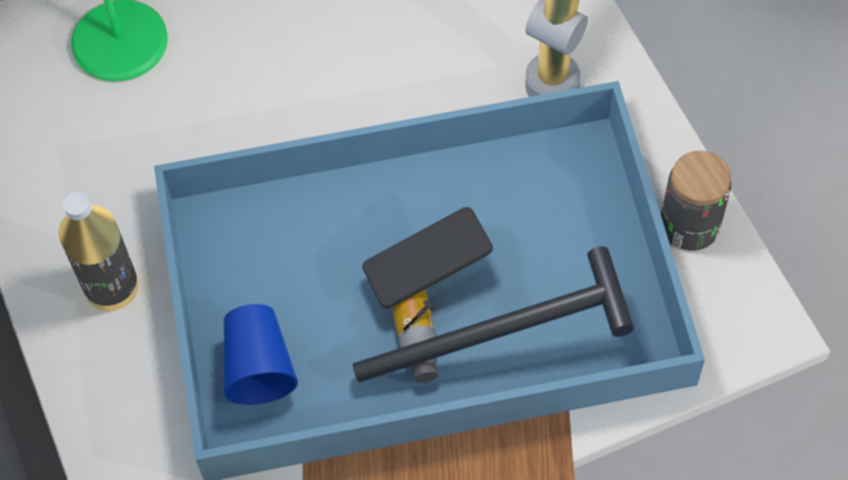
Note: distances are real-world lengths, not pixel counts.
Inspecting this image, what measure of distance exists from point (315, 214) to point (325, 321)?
15.3cm

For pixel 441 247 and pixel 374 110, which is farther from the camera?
pixel 374 110

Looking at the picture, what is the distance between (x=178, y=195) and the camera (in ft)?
6.981

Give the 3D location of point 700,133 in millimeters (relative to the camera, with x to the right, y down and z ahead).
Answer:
(543, -209, 3250)

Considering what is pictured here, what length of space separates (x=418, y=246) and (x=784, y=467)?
116.8cm

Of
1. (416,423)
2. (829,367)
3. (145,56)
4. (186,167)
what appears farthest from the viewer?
(829,367)

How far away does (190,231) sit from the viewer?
6.922 feet

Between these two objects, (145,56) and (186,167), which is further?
(145,56)

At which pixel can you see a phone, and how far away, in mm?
(427, 257), 2013 mm

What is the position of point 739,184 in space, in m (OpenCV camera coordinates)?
(0.609, -0.107, 3.193)

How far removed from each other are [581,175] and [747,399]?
3.276 feet

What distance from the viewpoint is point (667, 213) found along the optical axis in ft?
6.682

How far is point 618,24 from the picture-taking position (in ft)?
7.379

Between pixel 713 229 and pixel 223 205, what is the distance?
24.47 inches

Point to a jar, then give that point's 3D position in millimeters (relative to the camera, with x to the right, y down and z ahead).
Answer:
[696,200], at (325, -47, 1970)

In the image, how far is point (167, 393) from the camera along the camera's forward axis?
2.007 metres

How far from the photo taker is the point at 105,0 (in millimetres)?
2159

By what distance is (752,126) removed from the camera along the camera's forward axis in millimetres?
3254

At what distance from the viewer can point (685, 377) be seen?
6.439ft
